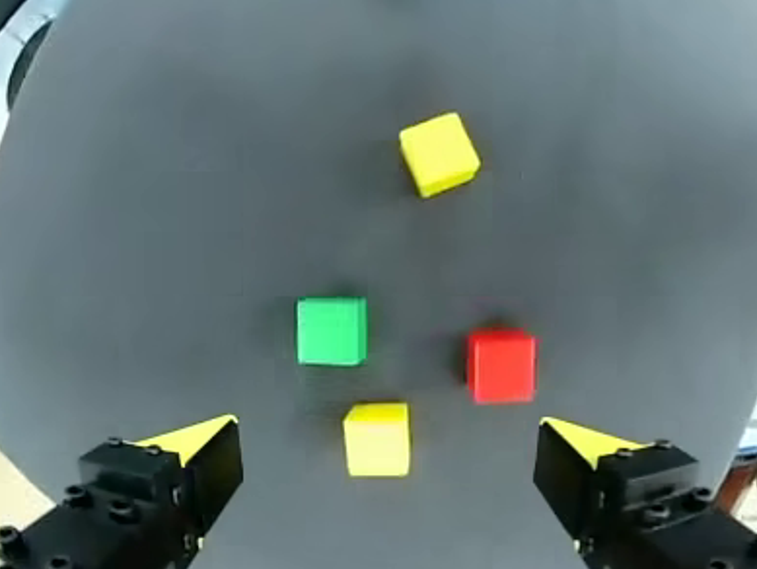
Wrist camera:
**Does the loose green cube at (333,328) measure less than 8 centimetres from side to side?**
yes

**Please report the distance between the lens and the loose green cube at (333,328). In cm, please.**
The camera is 19.1 centimetres from the loose green cube at (333,328).

